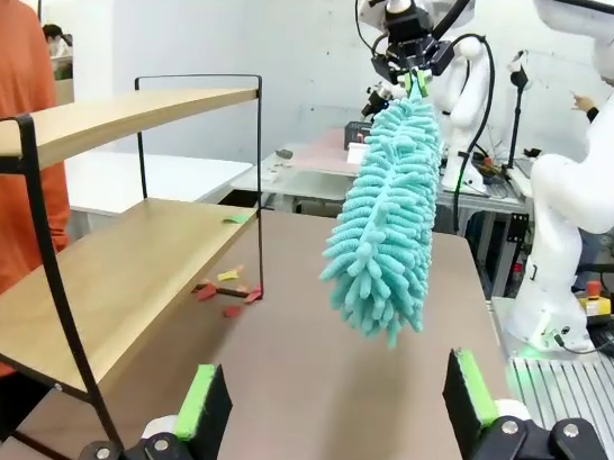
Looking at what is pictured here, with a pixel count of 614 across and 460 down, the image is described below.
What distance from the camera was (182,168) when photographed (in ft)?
4.631

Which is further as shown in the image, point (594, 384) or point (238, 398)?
point (594, 384)

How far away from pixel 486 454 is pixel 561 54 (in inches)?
147.85

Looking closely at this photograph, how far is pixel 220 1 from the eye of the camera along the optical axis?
2710mm

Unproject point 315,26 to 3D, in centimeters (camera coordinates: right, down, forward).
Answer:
(7.2, -171.9, 315.4)

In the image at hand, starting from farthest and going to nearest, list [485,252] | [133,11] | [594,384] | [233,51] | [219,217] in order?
[233,51] > [485,252] > [133,11] > [594,384] > [219,217]

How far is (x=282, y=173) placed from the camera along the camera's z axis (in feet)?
7.337

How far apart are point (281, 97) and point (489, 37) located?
1866 millimetres

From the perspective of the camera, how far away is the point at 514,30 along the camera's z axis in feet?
9.206

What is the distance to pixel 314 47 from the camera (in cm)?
323.0

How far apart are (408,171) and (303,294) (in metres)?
0.416

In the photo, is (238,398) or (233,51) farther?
(233,51)

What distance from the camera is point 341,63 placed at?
3.240 meters

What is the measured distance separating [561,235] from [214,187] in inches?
37.49

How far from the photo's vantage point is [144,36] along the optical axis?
189.3 centimetres

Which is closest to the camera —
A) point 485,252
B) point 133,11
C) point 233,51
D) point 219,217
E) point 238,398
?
point 238,398

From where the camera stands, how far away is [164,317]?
14.25 inches

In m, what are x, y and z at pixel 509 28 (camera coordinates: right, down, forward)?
(1.678, -1.683, 2.809)

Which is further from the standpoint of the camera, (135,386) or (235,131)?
(235,131)

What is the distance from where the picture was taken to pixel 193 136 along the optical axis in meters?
2.549

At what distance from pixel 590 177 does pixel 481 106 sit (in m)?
1.169

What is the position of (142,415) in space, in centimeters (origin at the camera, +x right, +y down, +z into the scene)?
(-19.6, 21.9, 42.3)

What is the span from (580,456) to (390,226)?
212 mm
